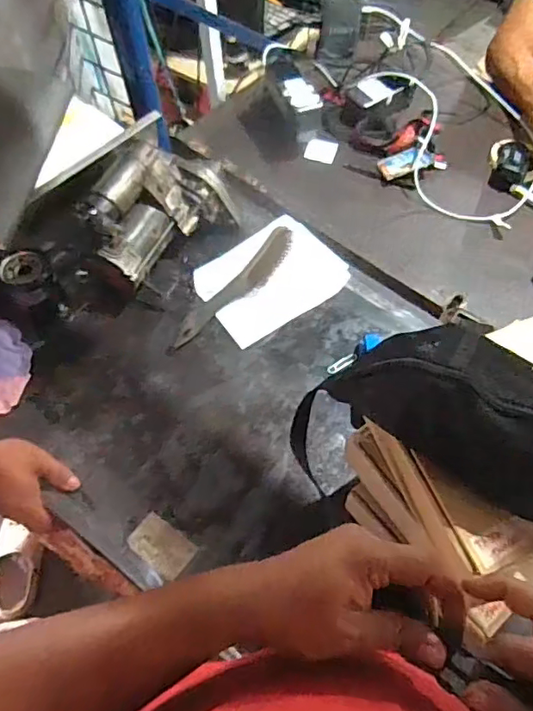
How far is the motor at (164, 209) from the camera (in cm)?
81.7
